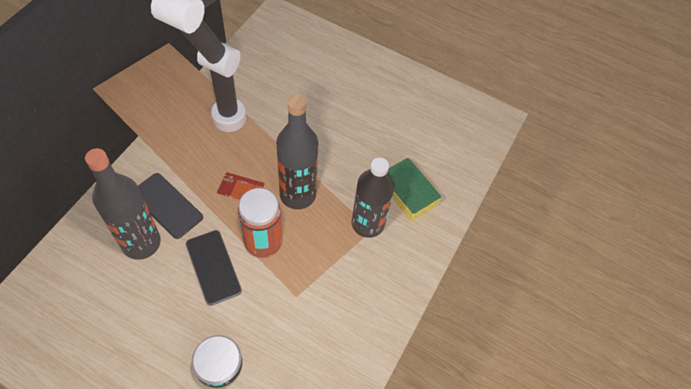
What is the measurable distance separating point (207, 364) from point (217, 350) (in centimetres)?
2.7

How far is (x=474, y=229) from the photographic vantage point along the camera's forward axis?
1.93 m

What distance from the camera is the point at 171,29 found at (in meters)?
1.55

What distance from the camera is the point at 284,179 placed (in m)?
1.15

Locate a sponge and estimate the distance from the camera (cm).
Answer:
[412, 190], 123.7 cm

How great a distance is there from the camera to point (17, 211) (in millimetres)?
1351

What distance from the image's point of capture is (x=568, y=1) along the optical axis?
8.123 feet

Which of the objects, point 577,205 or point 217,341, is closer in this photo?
point 217,341

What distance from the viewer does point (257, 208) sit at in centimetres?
106.9

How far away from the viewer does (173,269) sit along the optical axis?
1.16 meters

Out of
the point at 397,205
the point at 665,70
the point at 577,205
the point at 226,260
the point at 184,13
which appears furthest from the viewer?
the point at 665,70

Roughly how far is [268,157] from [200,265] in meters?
0.28

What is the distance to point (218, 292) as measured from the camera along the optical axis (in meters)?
1.14

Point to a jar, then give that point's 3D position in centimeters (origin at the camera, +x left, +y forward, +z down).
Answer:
(260, 222), at (14.8, 105.7, 4.9)

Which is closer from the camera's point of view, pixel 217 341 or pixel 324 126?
pixel 217 341

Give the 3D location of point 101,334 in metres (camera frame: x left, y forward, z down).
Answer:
(0.437, 1.091, 0.251)

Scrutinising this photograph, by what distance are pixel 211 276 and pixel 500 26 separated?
170.6 cm

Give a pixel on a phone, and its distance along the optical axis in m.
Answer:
[169,206], 1.218 m

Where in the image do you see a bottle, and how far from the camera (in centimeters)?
(372, 199), 108.7 centimeters

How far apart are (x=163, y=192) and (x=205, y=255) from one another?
16.9 centimetres

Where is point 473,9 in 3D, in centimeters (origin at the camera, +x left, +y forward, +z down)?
(-50.7, 241.7, -73.3)
